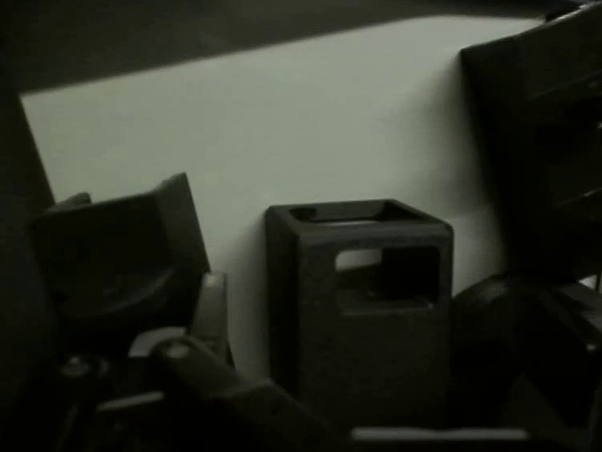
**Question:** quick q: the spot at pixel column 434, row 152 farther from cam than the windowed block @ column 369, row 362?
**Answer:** yes

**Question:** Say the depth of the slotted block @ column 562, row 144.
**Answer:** roughly 17.8 centimetres

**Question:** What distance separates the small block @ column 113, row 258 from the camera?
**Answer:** roughly 13.8 centimetres

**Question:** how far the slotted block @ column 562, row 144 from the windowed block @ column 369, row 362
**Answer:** roughly 8.5 centimetres

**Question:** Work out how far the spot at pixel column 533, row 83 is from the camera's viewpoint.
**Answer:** roughly 17.3 centimetres

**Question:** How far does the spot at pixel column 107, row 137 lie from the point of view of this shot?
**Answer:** roughly 18.2 centimetres

